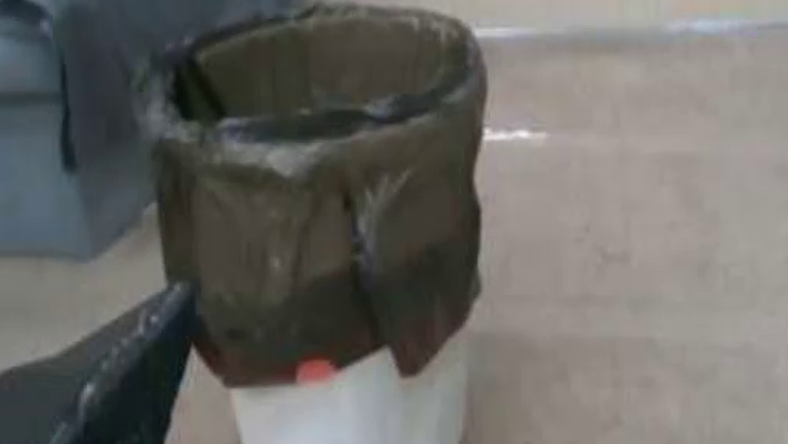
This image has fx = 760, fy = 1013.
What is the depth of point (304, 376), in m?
0.51
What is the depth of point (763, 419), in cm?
63.8
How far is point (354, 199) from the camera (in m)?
0.47
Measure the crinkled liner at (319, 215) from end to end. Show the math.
True size ≈ 26.0 cm
Edge pixels: (306, 11), (330, 364)
Size in the image = sqrt((330 - 306)^2 + (364 - 11)^2) = 354 px
